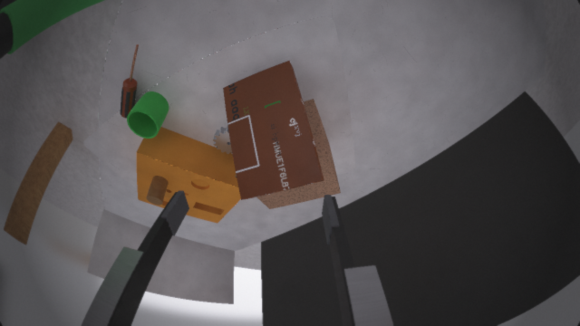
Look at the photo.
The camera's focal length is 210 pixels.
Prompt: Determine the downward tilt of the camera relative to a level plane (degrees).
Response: 38°

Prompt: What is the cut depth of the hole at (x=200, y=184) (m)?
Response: 0.006 meters

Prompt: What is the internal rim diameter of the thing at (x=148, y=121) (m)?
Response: 0.043 meters

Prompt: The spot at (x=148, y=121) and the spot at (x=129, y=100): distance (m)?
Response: 0.044 meters

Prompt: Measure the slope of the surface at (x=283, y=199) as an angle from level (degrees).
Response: 0°

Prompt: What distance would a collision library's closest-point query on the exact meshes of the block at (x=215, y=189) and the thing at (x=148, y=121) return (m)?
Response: 0.014 meters

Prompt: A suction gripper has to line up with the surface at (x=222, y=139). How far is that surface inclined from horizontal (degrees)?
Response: 0°

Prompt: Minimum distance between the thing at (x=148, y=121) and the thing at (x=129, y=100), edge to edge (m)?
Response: 0.006 meters

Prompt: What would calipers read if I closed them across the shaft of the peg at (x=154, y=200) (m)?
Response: 0.027 meters

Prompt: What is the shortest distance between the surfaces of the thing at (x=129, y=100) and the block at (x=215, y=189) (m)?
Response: 0.033 meters

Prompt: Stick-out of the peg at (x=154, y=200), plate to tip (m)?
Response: 0.036 meters

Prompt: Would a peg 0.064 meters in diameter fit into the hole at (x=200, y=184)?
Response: no

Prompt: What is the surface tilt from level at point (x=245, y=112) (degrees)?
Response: 60°

